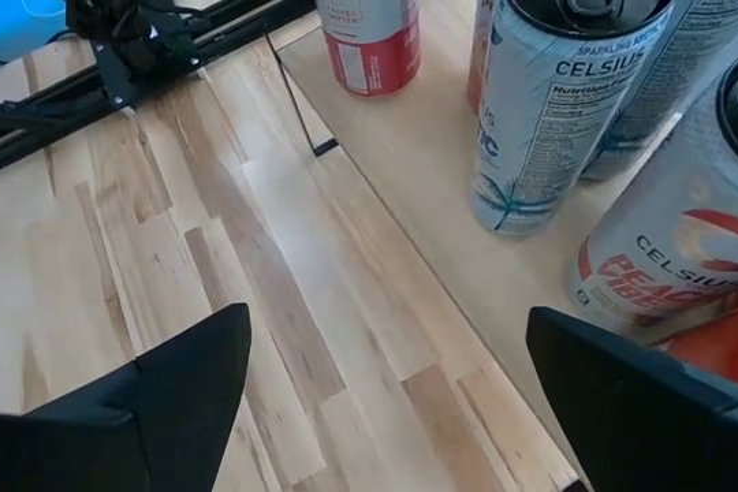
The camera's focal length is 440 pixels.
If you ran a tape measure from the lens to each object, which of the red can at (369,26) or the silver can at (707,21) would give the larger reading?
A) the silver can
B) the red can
B) the red can
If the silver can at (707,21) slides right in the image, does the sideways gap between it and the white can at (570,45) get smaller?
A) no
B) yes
A) no
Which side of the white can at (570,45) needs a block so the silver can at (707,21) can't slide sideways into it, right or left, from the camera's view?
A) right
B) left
A) right
